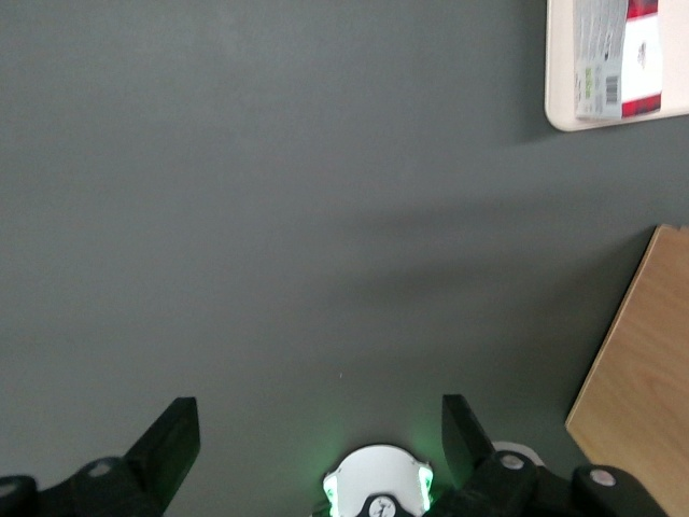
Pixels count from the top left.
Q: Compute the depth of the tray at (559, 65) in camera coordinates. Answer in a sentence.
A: Relative to the camera, the tray at (559, 65) sits at a depth of 50.3 cm.
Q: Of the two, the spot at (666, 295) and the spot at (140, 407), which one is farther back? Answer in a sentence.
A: Depth comparison of the spot at (666, 295) and the spot at (140, 407): the farther is the spot at (140, 407).
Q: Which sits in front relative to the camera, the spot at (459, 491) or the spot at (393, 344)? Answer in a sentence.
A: Of the spot at (459, 491) and the spot at (393, 344), the lower depth value goes to the spot at (459, 491).
